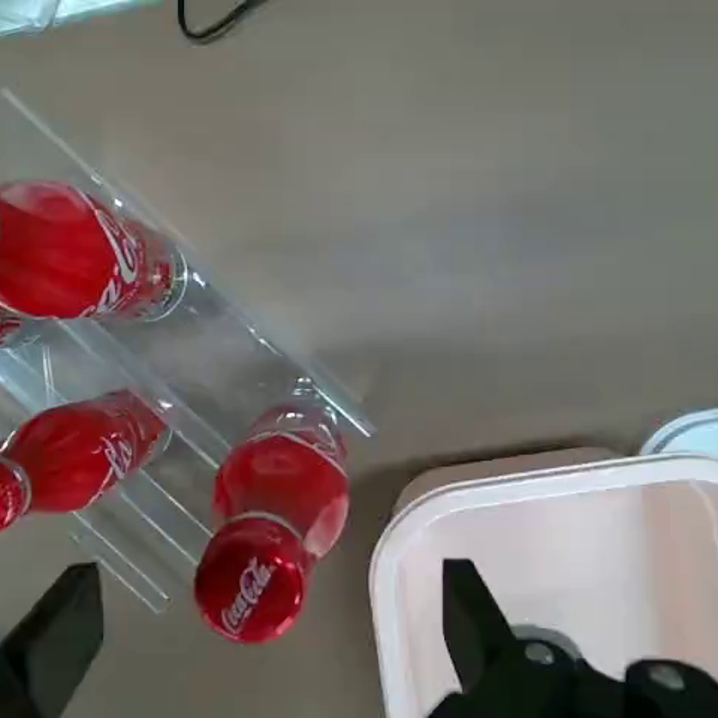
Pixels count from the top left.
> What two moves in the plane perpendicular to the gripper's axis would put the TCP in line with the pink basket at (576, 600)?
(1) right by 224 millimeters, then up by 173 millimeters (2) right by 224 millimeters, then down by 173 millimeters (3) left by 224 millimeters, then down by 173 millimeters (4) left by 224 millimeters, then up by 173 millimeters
(2) right by 224 millimeters, then down by 173 millimeters
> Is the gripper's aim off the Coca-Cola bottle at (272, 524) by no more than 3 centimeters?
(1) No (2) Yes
(2) Yes
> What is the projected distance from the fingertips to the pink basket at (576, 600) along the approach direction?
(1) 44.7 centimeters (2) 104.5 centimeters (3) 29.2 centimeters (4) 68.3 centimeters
(3) 29.2 centimeters
